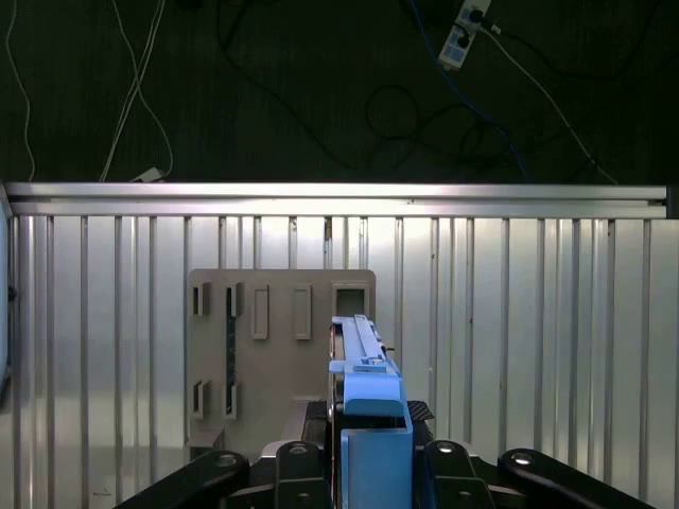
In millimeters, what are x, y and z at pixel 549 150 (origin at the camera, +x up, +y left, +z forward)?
(336, -652, 1285)

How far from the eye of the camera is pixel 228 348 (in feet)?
1.463

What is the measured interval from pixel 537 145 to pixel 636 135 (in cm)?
30.6

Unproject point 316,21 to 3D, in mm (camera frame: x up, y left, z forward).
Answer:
(731, 62, 1286)

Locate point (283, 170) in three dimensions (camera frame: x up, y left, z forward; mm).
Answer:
(274, 164, 1299)

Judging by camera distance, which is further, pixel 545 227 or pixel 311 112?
pixel 311 112

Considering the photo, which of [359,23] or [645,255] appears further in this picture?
[359,23]

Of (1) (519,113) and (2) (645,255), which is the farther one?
(1) (519,113)

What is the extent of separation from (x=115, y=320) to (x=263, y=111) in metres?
0.974

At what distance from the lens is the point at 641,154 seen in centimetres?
128.1

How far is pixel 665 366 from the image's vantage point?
0.467 meters

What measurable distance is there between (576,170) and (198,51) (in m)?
1.224

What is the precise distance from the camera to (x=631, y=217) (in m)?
0.468

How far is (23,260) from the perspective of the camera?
47.5cm

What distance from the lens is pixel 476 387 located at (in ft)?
1.544

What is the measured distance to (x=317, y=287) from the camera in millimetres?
464

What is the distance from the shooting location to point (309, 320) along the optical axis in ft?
1.496

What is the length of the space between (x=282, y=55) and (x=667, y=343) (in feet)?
4.005

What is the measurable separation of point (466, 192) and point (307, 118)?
0.932m

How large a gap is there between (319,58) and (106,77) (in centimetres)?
67.2

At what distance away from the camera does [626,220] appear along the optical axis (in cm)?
46.7
